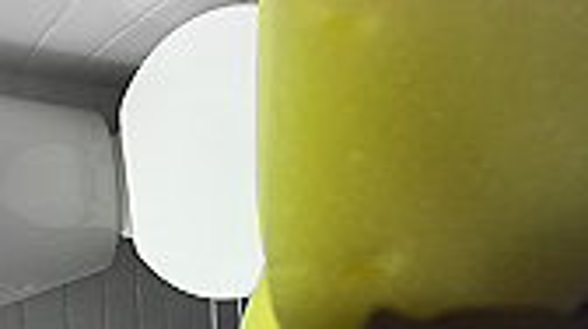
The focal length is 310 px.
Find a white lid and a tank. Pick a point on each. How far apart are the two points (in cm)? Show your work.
White lid: pixel (187, 176), depth ≈ 31.2 cm
Tank: pixel (54, 194), depth ≈ 55.4 cm
Offset across the image ≈ 32.4 cm
Depth offset = 55.4 - 31.2 = 24.2 cm
Straight-line distance = sqrt(offset across the image^2 + depth offset^2) = sqrt(32.4^2 + 24.2^2) = 40.4 cm
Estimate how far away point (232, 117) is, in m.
0.269
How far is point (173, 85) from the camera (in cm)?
31.2
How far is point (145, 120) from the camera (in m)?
0.340
